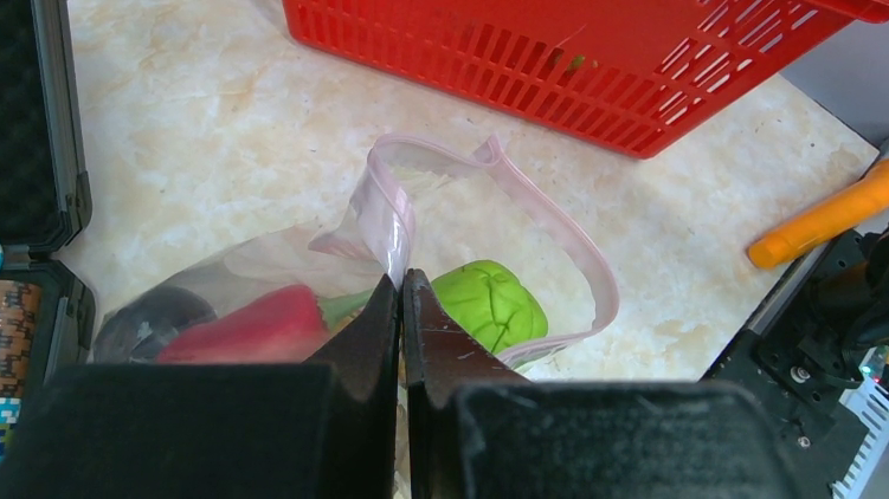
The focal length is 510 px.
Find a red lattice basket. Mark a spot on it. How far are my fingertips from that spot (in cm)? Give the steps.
Where the fingertips would meet: at (405, 282), depth ≈ 14.9 cm
Red lattice basket: at (604, 32), depth ≈ 37.8 cm
Ahead = object depth - fingertip depth = 37.8 - 14.9 = 22.9 cm
Right of the fingertips ≈ 14.8 cm
Down from the fingertips ≈ -15.5 cm
Total distance = √(ahead² + right² + down²) = √(22.9² + 14.8² + (-15.5)²) = 31.4 cm
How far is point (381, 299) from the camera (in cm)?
11.7
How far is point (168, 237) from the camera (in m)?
0.402
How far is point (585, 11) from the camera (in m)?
0.367
